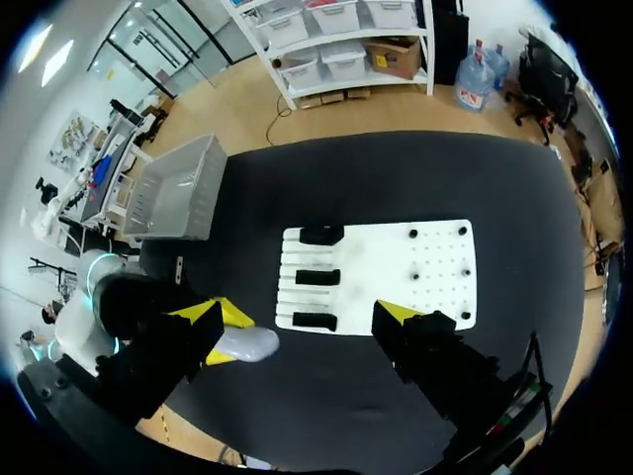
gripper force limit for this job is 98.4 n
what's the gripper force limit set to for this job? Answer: the gripper force limit is 98.4 n.
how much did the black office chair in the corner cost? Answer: i can't tell the chair's price from a photo.
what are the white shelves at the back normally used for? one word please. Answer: storage
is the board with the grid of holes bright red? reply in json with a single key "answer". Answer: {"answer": "no"}
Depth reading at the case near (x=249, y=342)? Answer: around 14.1 cm
